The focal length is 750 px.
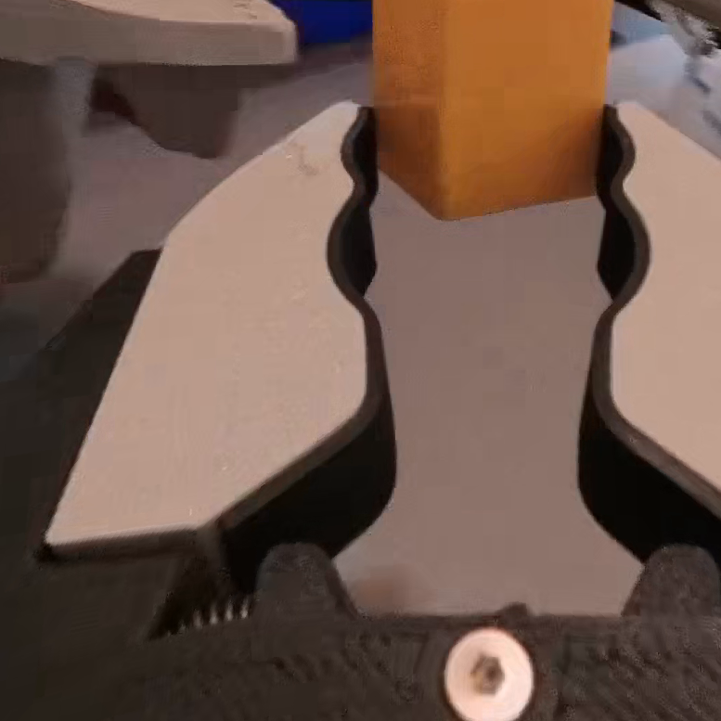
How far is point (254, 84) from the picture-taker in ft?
1.142

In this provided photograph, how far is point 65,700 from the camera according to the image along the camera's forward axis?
0.061 metres

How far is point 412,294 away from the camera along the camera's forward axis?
27.2cm

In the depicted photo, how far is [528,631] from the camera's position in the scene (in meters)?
0.058

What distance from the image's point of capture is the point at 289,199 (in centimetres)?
10.2

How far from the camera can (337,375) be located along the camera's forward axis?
8.1 cm

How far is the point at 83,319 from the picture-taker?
0.091 meters

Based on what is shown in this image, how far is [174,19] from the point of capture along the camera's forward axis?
10.5 cm

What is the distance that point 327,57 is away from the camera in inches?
15.15
